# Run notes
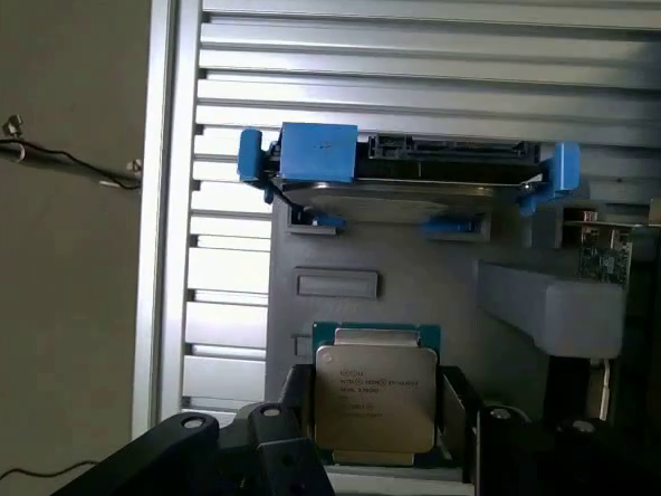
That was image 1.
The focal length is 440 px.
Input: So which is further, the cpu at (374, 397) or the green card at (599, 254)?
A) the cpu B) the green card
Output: B
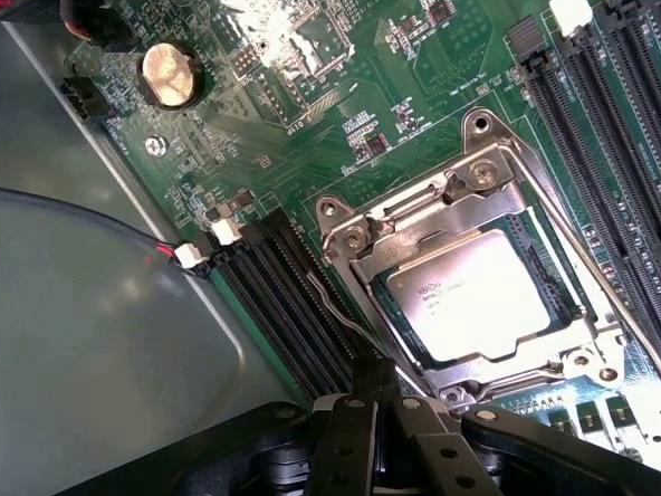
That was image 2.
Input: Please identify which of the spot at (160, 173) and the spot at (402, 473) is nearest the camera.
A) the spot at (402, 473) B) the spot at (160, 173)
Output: A
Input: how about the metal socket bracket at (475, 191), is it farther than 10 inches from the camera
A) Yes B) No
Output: B
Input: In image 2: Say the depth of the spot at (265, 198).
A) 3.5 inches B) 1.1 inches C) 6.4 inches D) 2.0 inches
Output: C
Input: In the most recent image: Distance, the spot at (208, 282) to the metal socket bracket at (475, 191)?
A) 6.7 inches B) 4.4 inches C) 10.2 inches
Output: B
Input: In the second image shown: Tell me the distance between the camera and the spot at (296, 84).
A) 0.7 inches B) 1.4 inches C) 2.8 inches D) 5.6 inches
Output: D
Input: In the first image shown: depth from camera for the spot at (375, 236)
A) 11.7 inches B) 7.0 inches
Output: A
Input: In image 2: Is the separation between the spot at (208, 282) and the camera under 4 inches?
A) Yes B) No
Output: B
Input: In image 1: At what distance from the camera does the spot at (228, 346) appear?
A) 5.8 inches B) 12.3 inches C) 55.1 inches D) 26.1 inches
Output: B
